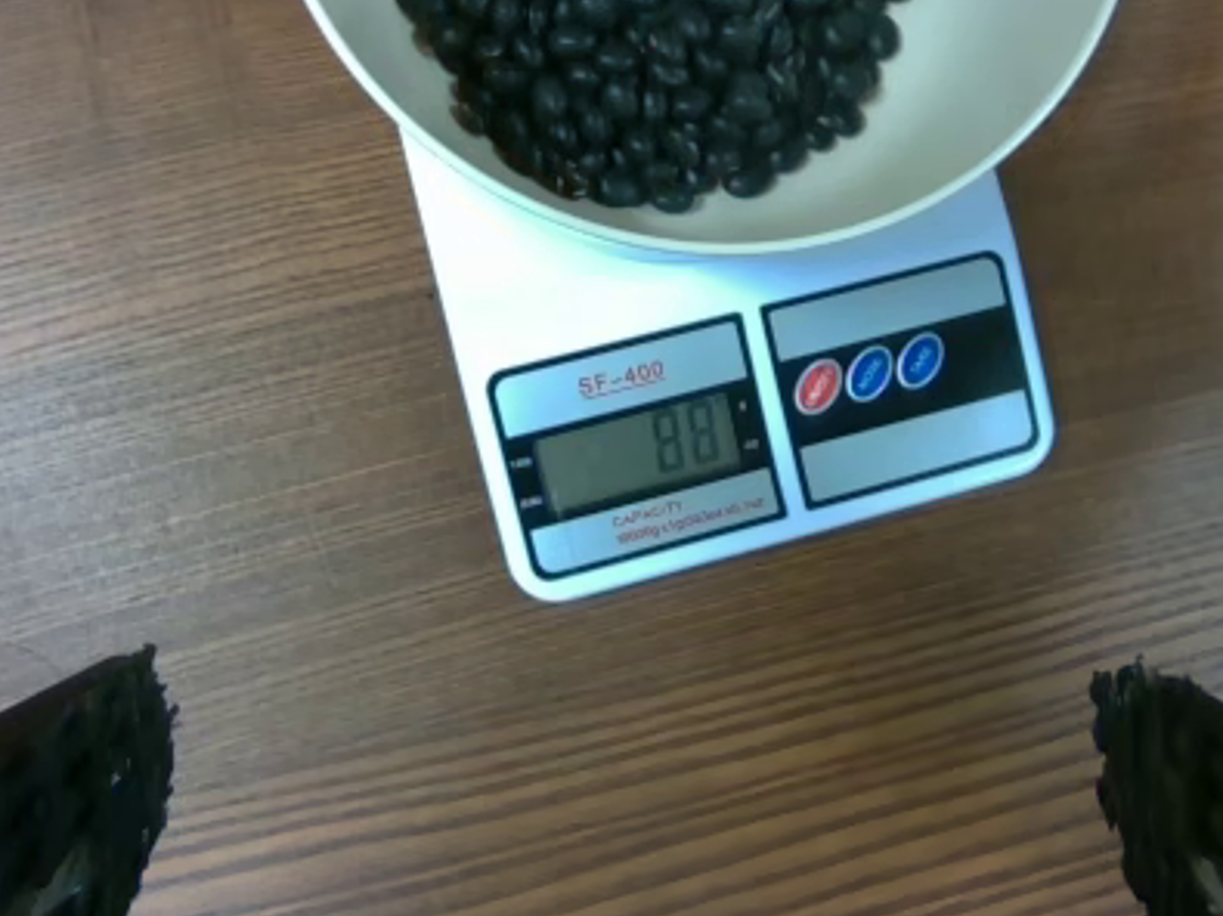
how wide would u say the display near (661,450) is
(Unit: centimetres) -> 2.1 centimetres
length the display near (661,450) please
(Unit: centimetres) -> 5.1 centimetres
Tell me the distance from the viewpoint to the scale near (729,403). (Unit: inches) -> 10.4 inches
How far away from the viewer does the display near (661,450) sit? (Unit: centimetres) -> 26.2 centimetres
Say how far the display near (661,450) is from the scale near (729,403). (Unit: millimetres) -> 21 millimetres
